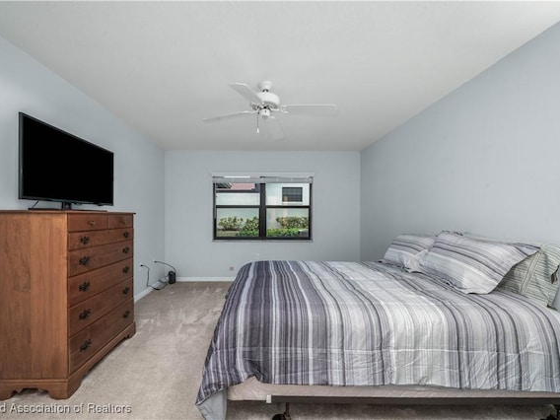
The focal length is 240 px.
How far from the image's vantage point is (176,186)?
177 inches

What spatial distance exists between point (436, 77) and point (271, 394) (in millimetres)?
2787

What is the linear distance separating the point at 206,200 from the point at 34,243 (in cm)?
308

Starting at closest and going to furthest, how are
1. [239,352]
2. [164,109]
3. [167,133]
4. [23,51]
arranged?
[239,352] < [23,51] < [164,109] < [167,133]

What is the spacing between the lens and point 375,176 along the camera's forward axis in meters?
4.20

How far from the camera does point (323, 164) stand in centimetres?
474

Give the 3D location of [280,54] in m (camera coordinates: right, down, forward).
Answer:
(0.00, -1.16, 1.82)

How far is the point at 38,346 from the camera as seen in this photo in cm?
151

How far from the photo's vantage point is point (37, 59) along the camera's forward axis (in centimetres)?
183

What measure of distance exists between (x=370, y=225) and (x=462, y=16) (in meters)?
3.18

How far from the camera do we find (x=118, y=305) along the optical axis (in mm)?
2158

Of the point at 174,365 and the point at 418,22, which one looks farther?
the point at 174,365

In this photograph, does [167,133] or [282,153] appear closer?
[167,133]

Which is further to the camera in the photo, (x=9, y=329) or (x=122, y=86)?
(x=122, y=86)

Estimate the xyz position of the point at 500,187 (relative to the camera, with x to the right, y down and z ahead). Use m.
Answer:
(1.79, -0.18, 2.08)

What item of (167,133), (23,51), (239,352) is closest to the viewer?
(239,352)

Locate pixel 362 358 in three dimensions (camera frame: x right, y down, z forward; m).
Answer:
(0.45, 0.83, 1.38)

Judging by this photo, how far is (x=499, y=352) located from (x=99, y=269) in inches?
107

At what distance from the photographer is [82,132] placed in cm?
237

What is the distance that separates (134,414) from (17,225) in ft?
4.71

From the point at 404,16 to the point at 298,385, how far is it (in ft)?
7.44

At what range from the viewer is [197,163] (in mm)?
4530

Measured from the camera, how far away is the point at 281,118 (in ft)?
10.1
